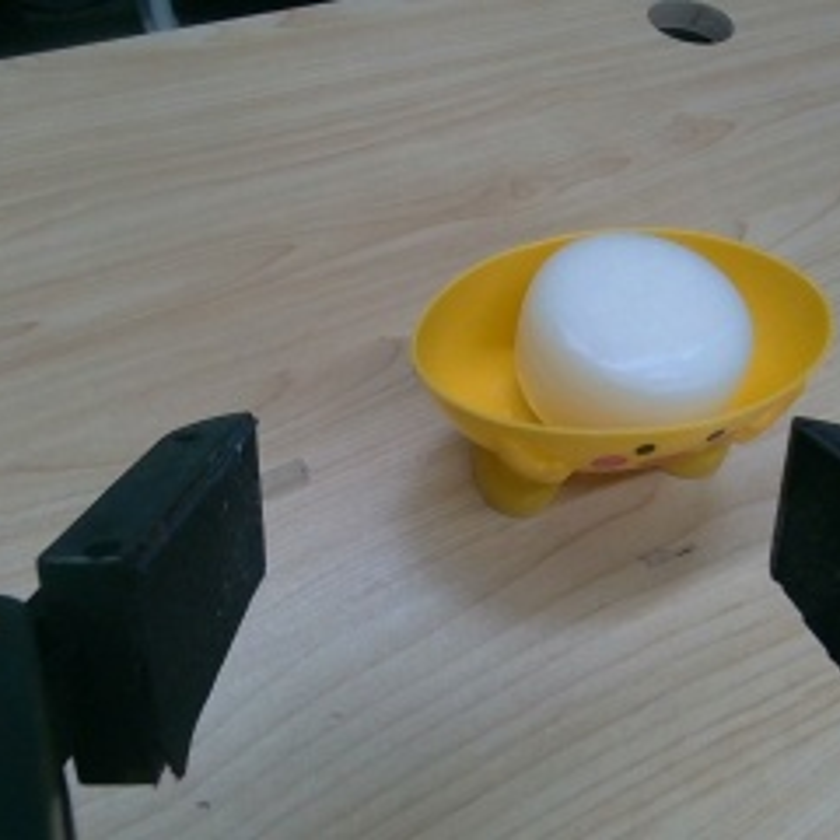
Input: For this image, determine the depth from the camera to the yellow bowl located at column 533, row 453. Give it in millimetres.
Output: 204 millimetres
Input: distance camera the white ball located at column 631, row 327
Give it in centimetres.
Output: 20.4 centimetres
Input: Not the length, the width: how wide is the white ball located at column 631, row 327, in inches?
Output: 2.5 inches
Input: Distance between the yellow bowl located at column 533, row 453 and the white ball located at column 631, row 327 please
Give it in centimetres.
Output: 4.3 centimetres
